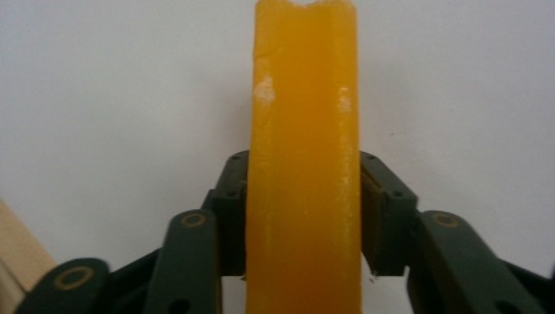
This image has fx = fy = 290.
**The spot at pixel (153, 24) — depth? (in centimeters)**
14.9

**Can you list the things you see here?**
An orange block, black gripper fingers, a pale surface and a tan, wood-like piece in the corner.

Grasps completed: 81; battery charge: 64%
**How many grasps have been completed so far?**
81 grasps

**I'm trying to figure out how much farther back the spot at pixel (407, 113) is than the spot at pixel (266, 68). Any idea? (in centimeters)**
6.3

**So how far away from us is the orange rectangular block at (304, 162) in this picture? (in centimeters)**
7.5

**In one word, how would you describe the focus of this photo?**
Soft

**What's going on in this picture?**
A long orange block sits between the dark fingers of a gripper, above a plain whitish surface.

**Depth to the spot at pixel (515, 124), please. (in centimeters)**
14.0

